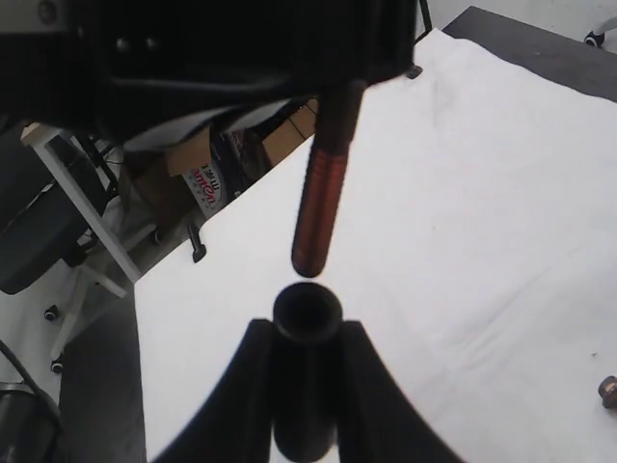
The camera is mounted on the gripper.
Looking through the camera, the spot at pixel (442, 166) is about 17.4 in away.
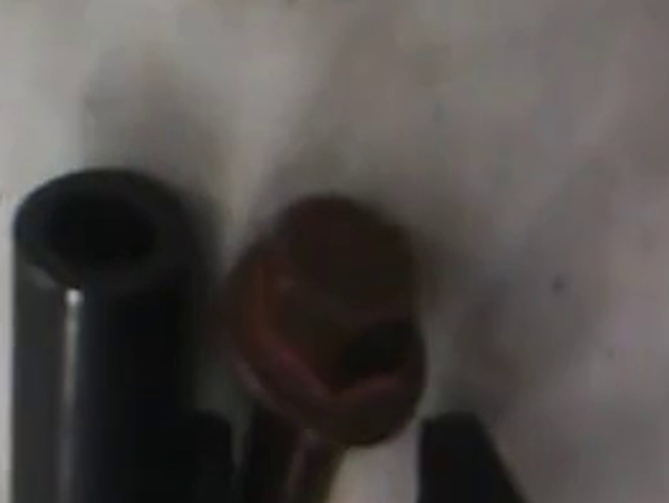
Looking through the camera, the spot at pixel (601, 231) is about 4.0 in away.
